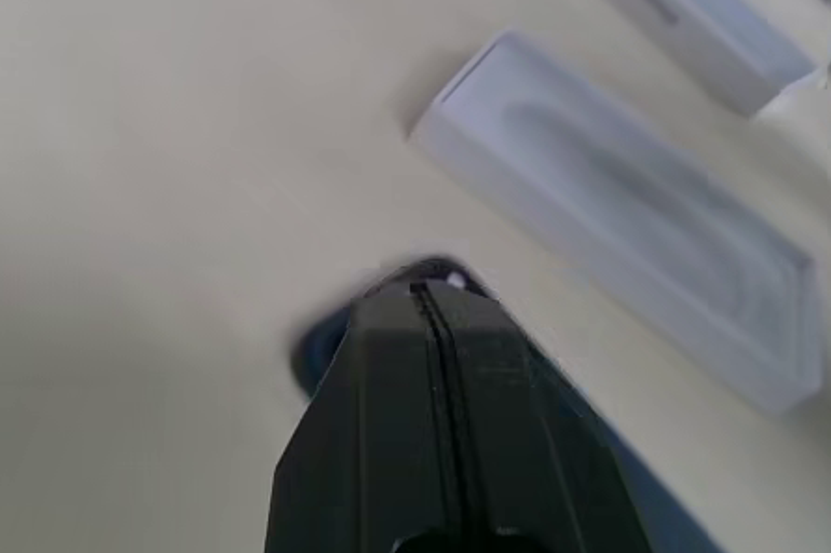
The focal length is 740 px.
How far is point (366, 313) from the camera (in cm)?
8.3
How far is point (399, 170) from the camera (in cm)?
25.2
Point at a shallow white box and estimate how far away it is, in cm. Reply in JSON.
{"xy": [550, 149], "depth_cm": 29.3}
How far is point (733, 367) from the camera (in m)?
0.260
